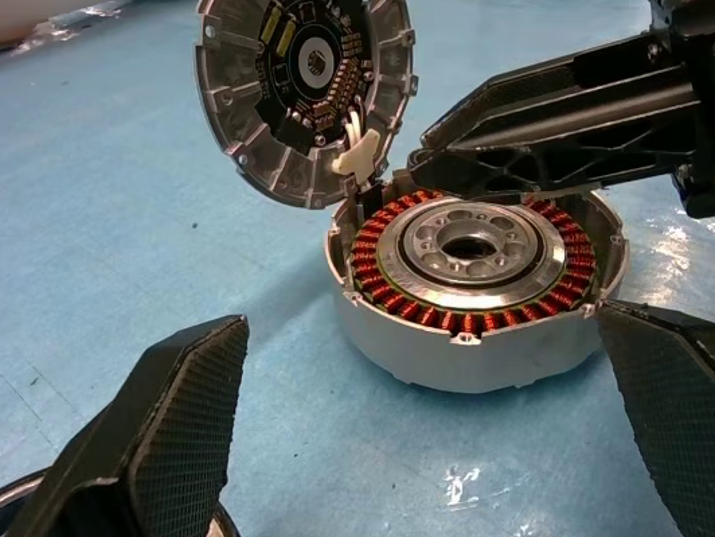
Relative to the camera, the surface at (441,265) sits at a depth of 165 millimeters.
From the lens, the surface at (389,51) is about 189 millimeters away.
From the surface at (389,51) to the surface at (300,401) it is 125 millimeters.
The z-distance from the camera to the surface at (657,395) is 84 millimeters.
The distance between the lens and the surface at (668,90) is 109 millimeters.
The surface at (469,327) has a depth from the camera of 145 millimeters.
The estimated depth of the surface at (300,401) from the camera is 166 millimeters.
